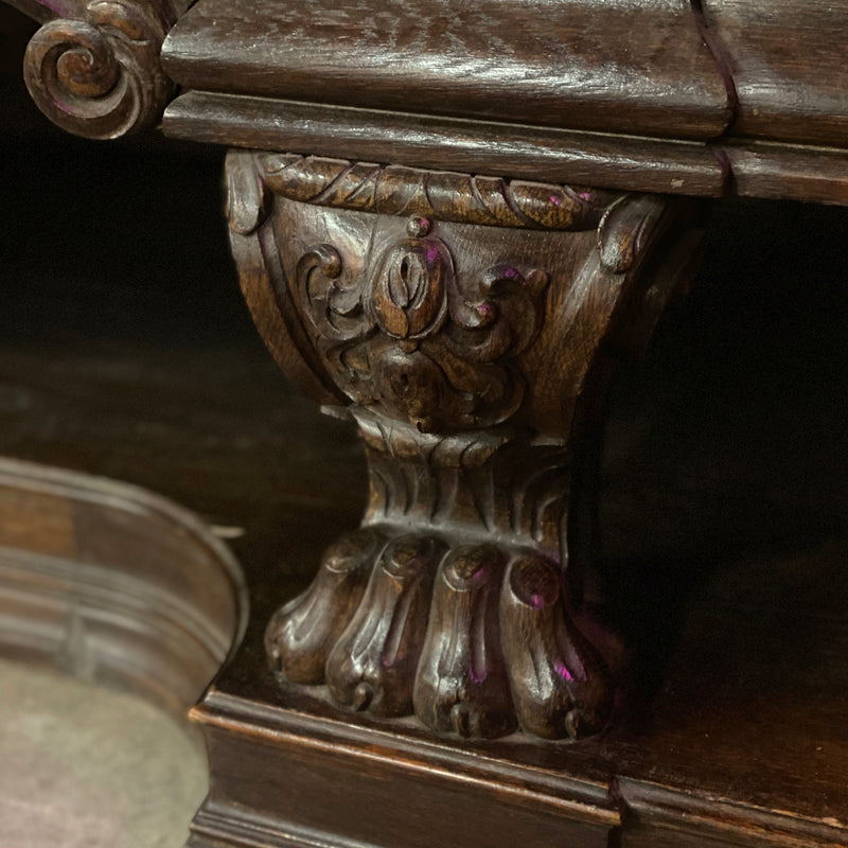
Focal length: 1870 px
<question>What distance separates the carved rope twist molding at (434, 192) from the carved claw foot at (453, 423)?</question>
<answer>10.0 centimetres.</answer>
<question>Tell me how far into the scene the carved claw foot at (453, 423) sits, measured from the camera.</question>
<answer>73.2 centimetres.</answer>
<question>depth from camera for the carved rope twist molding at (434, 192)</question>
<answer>67.9 centimetres.</answer>
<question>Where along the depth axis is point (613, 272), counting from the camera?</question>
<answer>67.4 centimetres.</answer>
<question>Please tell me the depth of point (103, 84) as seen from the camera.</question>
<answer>71.8 centimetres.</answer>
